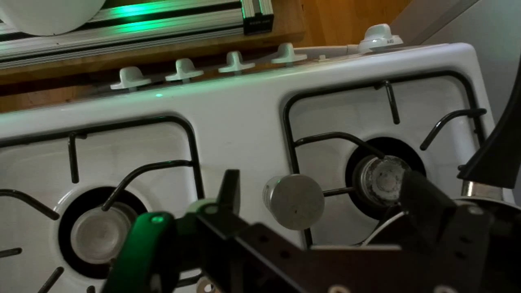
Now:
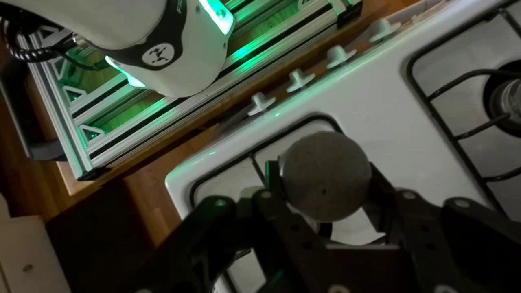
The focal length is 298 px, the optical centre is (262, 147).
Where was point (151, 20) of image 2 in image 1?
out of view
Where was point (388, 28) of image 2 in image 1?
[291, 55]
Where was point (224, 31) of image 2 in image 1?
out of view
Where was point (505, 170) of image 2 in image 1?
[340, 242]
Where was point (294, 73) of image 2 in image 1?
[178, 62]
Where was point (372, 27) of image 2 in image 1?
[280, 48]
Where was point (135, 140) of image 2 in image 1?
out of view
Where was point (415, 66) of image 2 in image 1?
[295, 105]
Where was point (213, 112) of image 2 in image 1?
[71, 68]
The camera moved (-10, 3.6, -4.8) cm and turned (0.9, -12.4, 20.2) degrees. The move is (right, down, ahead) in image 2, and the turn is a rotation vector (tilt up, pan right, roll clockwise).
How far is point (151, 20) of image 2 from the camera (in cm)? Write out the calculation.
Match in image 1: out of view, so can't triangulate
Depth ≈ 29.5 cm
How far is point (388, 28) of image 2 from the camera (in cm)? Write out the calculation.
Match in image 1: (291, 55)
Lens distortion: small
With the camera's turn undone = (291, 55) rotated by (-0.9, 12.4, -20.2) degrees = (322, 41)
Disparity in x = 322 − 388 = -66 px
Pixels from centre = 322 − 262 = 60 px
Depth = (focal length × move right − pixels from centre × move ahead) / disparity = (298 × (-10) − 60 × (-4.8)) / (-66) = (-2980 − (-288)) / (-66) = -2692 / (-66) = 40.8 cm
